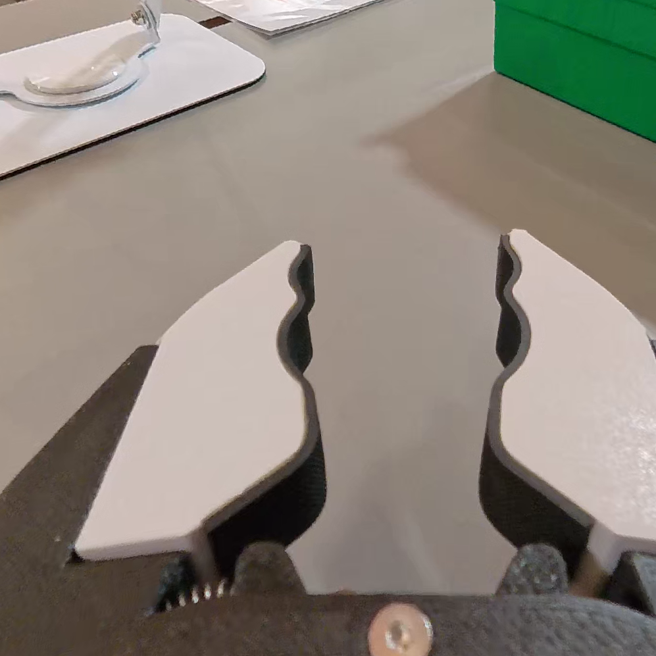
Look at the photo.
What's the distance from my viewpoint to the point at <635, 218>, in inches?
10.2 in.

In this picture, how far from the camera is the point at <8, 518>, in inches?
I'd say 2.9 in.

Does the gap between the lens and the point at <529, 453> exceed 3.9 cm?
yes

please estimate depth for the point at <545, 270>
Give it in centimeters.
The point at <545, 270> sits about 10.3 cm away.

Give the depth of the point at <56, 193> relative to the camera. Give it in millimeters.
Approximately 318 mm.

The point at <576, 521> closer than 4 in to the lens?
yes

